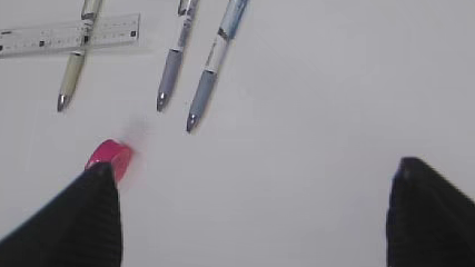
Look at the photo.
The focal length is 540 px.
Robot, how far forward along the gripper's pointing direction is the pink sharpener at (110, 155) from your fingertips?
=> Something like 0.287 m.
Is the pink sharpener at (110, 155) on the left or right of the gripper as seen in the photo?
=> Left, judging by the image.
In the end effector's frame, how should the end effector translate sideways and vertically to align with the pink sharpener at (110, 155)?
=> It's 0.112 m left and 0.188 m down.
